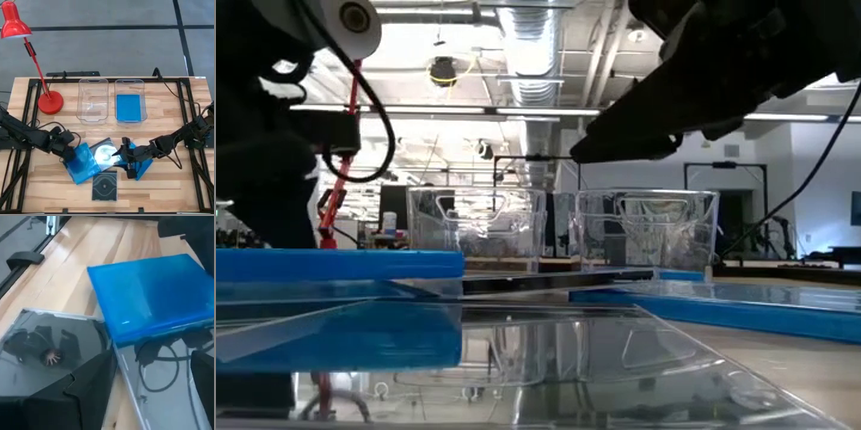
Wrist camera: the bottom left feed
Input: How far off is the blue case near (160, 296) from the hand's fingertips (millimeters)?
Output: 148 millimeters.
